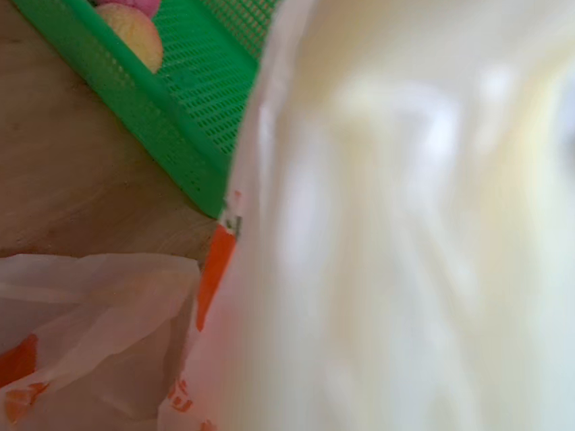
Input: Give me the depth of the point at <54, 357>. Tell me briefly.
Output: Maybe 11.8 in.
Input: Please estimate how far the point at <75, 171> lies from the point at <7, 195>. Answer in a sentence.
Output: It comes to 2.0 in.
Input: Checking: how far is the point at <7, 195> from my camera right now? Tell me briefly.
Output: 13.8 in.
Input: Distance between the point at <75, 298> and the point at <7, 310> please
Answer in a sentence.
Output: That's roughly 1.5 in.
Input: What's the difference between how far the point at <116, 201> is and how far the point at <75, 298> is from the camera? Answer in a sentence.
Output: The point at <116, 201> sits 2.3 in further back.
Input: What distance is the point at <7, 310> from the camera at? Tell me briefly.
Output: 12.1 in from the camera.
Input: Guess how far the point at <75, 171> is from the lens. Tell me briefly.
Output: 15.2 in.
